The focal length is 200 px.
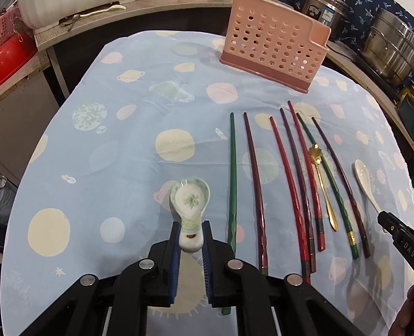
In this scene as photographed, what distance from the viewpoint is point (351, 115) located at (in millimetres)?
329

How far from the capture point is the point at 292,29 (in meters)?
0.24

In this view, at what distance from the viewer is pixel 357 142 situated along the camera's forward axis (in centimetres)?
29.0

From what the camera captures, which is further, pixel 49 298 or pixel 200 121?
pixel 200 121

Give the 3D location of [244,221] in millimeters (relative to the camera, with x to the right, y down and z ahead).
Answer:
(38, 53, 189)

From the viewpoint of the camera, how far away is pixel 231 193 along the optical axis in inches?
7.95

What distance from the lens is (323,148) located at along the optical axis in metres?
0.26

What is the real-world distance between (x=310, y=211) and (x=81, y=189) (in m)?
0.26

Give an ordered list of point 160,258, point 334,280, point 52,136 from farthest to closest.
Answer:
point 52,136 → point 334,280 → point 160,258

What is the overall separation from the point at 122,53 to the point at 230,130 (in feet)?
0.87

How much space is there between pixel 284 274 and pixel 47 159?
0.30m

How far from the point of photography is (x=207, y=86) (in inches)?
11.06

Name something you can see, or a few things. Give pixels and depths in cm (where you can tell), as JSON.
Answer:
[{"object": "red basin", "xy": [0, 62]}, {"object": "blue planet-print cloth", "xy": [127, 160], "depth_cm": 20.2}, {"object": "gold flower spoon", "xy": [321, 179], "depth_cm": 23.5}, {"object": "green-patterned ceramic spoon", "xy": [190, 197], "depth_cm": 16.4}, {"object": "pink perforated utensil holder", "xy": [272, 46], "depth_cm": 27.9}]

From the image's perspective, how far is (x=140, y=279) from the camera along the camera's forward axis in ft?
0.20

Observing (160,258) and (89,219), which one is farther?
(89,219)

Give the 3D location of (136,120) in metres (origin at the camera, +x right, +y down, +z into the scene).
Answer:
(-0.089, -0.061, 0.230)

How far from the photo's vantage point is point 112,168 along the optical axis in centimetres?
19.4

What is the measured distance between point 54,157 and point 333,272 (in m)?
0.36
